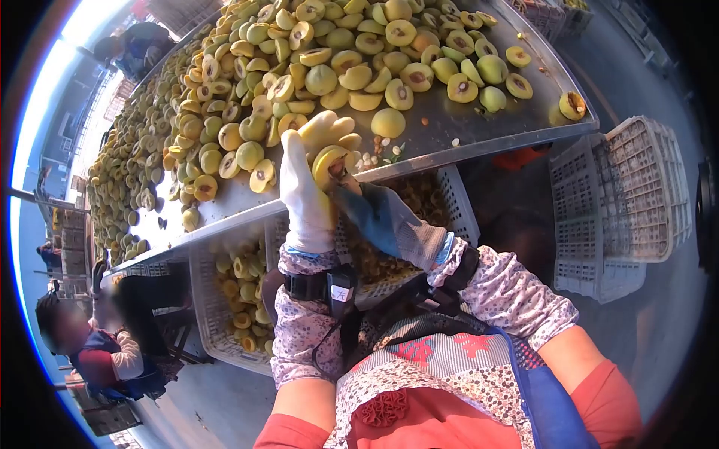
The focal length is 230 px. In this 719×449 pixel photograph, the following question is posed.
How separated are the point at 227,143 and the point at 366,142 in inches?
11.45

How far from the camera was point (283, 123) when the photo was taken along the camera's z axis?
386 mm

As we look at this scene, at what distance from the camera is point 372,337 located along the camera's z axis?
368mm

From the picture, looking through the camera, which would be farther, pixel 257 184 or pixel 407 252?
pixel 257 184

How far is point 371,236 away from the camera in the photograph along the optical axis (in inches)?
10.20

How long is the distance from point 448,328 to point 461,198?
0.28 meters

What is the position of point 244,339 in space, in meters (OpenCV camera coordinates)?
(-0.388, 0.404, 0.599)

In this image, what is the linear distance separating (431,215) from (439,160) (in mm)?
331

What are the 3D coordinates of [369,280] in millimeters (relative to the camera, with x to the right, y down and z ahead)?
(20, 197, 683)

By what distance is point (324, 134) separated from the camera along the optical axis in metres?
0.26

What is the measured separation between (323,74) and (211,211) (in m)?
0.39

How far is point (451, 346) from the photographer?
218 millimetres

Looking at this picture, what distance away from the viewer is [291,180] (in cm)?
22.8

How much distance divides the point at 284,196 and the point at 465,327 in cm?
32.7

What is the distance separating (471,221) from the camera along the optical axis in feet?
1.51

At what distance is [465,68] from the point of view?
13.22 inches

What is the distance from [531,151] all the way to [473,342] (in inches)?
22.71

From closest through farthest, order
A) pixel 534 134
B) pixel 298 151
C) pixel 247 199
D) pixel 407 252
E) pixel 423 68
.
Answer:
pixel 298 151, pixel 407 252, pixel 534 134, pixel 423 68, pixel 247 199

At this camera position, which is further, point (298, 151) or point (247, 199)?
point (247, 199)

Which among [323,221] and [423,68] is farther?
[423,68]

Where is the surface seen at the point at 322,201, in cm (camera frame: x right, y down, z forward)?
(-4.6, -1.6, 25.7)

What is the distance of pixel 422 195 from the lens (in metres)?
0.64

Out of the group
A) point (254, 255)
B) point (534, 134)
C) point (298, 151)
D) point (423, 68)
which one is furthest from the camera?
point (254, 255)
